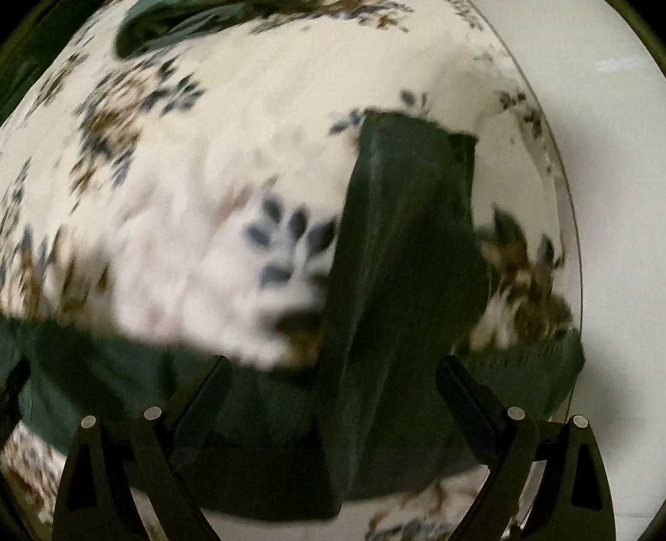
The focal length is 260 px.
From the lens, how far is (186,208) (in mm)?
190

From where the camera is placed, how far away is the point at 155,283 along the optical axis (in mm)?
183

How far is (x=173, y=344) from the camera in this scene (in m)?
0.181

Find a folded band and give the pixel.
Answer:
(271, 421)

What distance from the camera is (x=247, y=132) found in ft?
0.636

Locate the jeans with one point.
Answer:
[403, 258]

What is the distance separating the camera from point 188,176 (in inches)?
7.54

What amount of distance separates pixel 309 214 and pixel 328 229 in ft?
0.062

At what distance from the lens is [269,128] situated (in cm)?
19.6

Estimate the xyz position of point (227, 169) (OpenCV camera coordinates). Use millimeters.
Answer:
(-88, -86, 195)

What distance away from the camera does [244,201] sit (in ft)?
0.641

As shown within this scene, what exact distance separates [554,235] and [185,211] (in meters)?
0.408

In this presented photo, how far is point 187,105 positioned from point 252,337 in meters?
0.223

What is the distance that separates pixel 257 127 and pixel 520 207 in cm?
27.9

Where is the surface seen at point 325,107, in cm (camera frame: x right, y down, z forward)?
(-0.7, -14.5, 19.8)

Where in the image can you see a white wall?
(623, 207)

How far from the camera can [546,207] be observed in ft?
0.791
